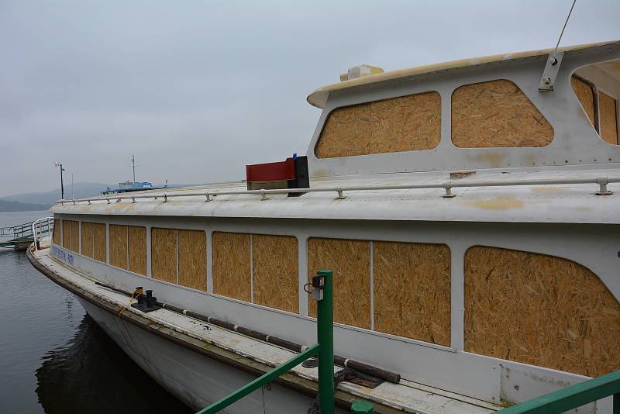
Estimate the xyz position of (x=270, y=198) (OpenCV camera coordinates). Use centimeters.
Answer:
(-54, -11, 582)

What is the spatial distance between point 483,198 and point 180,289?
5219 mm

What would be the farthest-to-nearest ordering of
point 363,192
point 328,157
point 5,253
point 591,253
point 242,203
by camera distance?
point 5,253 → point 328,157 → point 242,203 → point 363,192 → point 591,253

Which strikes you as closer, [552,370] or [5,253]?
[552,370]

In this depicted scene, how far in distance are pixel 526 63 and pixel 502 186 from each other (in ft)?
7.39

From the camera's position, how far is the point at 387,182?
17.8 feet

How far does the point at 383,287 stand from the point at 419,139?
2.47 meters

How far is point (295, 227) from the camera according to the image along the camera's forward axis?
5.30 meters

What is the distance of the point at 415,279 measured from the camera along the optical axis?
170 inches

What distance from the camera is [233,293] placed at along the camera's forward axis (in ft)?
20.3

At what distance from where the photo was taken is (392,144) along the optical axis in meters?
6.25

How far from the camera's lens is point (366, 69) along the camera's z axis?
7230mm

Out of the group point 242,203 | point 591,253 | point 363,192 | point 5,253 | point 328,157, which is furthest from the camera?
point 5,253

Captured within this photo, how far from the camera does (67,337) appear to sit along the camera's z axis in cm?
1253

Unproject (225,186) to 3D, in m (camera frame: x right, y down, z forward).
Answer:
(-1.80, -0.44, 9.14)

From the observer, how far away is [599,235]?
332 centimetres

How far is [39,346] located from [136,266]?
5.88 meters

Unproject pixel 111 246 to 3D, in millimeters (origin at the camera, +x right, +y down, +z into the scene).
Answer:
(-4403, 867, 9461)

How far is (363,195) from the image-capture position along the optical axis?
16.0 feet

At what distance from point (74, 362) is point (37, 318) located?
18.0ft

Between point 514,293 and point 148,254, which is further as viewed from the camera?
point 148,254

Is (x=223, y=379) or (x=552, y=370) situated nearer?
(x=552, y=370)

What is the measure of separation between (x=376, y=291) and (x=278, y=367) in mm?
1621
